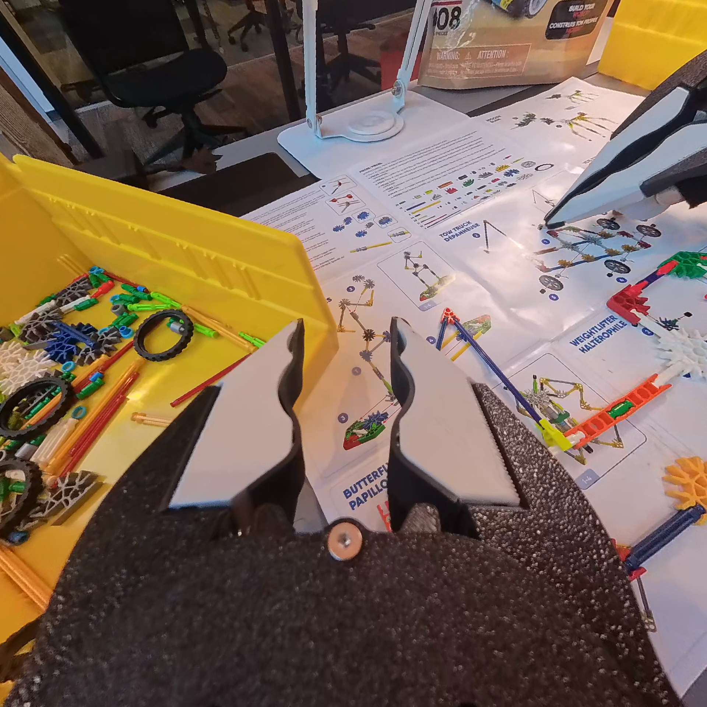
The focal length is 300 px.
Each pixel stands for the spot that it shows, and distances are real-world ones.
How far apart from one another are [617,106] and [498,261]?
1.068 ft

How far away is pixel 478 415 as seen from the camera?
83 mm

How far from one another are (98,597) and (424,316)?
218mm

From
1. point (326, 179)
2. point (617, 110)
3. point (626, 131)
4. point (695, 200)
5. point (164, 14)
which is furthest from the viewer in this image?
point (164, 14)

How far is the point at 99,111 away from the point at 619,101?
3586 millimetres

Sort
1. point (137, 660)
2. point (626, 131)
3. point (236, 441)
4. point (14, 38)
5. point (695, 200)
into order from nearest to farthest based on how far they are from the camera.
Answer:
1. point (137, 660)
2. point (236, 441)
3. point (695, 200)
4. point (626, 131)
5. point (14, 38)

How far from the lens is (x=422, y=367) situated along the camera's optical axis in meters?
0.102

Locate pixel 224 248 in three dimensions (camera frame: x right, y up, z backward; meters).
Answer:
(-0.072, 0.058, -0.164)

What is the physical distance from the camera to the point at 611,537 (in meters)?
0.149

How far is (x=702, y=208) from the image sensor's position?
0.266 meters

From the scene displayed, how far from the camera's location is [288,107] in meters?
1.694

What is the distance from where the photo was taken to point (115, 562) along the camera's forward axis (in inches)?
2.07

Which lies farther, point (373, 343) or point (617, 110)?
point (617, 110)

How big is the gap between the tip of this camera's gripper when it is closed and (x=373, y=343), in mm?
72

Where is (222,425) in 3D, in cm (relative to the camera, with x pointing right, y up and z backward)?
(-3.5, -1.9, -7.9)

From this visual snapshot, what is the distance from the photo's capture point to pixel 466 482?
0.066 m

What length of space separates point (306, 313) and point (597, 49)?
2.261ft

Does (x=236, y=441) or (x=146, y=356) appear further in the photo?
(x=146, y=356)

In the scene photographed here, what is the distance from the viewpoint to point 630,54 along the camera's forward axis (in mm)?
388

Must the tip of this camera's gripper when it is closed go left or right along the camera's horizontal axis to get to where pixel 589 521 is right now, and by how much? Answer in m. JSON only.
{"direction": "right", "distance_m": 0.047}

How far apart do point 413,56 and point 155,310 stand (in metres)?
0.432

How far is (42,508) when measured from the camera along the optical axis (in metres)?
0.173

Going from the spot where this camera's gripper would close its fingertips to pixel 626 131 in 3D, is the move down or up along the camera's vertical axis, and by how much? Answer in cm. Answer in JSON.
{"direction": "up", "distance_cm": 15.4}

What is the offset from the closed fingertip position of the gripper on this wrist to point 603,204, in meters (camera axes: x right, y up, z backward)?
(0.191, 0.099, -0.073)

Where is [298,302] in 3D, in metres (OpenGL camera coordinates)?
(-0.031, 0.029, -0.168)

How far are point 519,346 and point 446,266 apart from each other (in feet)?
0.300

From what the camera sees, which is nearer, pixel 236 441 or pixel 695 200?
pixel 236 441
